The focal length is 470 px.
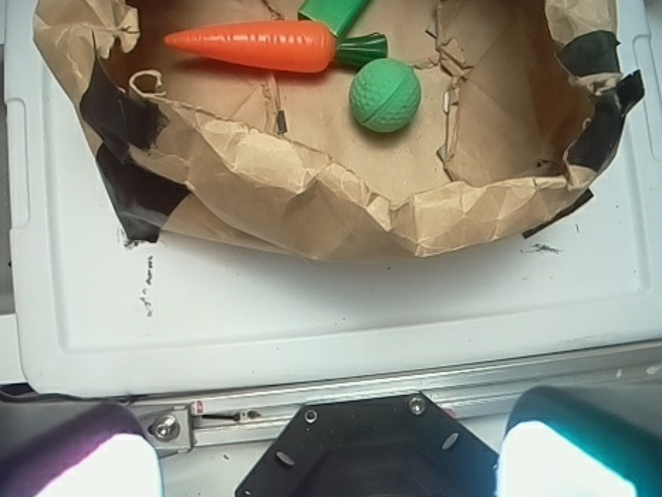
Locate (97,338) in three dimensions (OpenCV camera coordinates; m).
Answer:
(-0.140, 0.054, 0.272)

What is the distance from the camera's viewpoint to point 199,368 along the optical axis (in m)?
0.27

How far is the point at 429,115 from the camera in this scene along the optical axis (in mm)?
291

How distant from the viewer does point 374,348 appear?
0.27 m

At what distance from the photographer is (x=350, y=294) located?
27.7 centimetres

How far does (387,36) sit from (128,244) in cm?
20.5

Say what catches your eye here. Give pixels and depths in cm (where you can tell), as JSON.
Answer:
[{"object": "brown paper-lined basin", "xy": [307, 202]}, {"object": "orange carrot", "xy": [256, 46], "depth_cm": 26.6}, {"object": "white tray", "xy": [307, 328], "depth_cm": 27.5}, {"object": "green ball", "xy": [387, 95], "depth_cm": 26.4}]

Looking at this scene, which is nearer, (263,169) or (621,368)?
(263,169)

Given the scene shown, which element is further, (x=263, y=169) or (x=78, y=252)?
(x=78, y=252)

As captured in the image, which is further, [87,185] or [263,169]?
[87,185]

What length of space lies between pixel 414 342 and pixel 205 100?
19.3cm

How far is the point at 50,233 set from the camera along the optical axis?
0.909ft

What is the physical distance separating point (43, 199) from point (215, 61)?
0.447 ft

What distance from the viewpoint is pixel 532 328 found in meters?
0.28

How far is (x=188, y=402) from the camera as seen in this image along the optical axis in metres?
0.27

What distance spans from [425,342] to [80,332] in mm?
207

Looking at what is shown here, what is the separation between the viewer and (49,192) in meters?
0.28

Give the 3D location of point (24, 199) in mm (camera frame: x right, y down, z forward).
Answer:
(-191, -31, 279)
